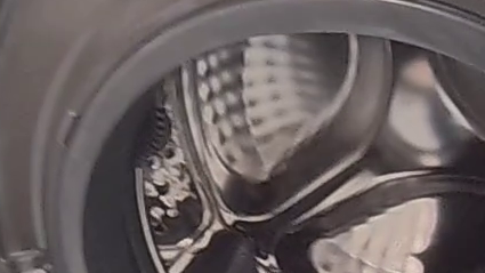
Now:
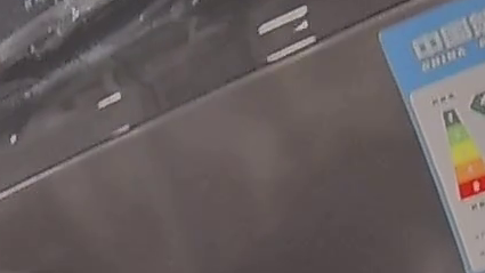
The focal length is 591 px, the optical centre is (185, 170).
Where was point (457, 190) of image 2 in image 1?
out of view
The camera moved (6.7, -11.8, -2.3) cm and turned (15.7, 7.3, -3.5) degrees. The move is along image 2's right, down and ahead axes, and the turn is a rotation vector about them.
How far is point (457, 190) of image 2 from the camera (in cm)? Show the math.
Match in image 1: out of view, so can't triangulate
Estimated depth ≈ 15.6 cm
